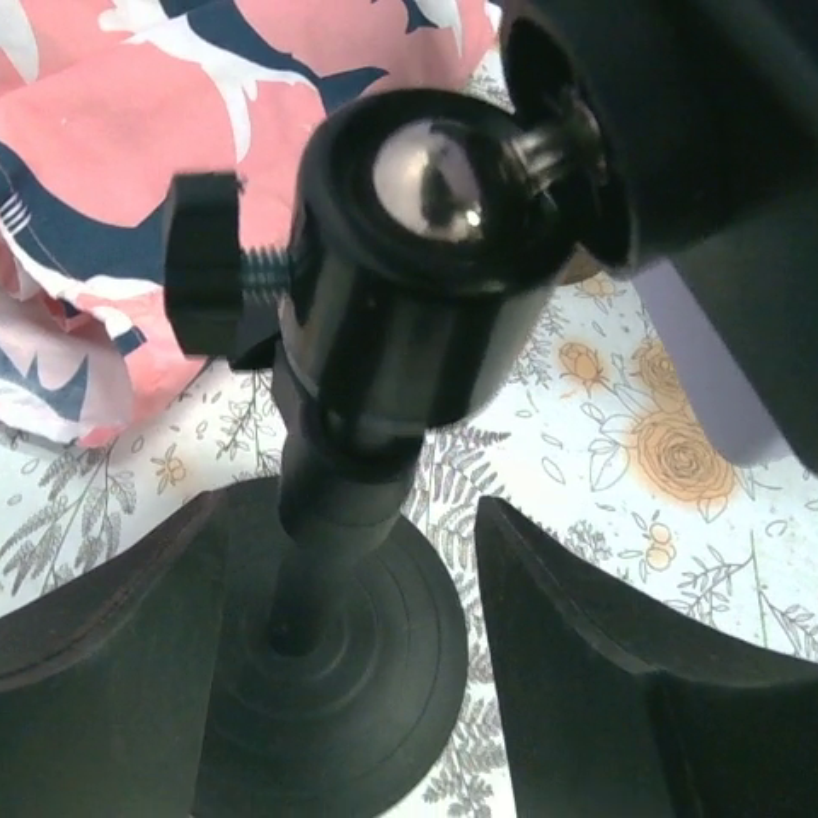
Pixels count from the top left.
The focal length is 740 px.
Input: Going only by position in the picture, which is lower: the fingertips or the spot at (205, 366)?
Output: the fingertips
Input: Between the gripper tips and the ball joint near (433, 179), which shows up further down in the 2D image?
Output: the gripper tips
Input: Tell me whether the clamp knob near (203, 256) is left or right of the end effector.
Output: left
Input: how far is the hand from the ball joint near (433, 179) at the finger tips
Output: 8.6 cm
